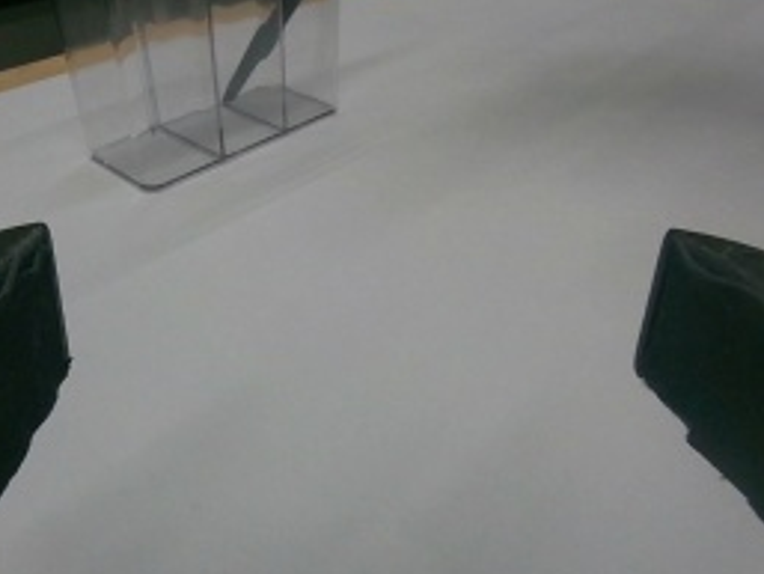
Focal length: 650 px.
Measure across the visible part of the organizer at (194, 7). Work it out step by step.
Actual size ≈ 13.5 cm
Edges: (66, 57), (337, 57)
Size in pixels = 337 − 66 = 271 px
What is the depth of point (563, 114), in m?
0.361
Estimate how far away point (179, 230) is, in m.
0.273
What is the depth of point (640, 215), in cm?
27.4
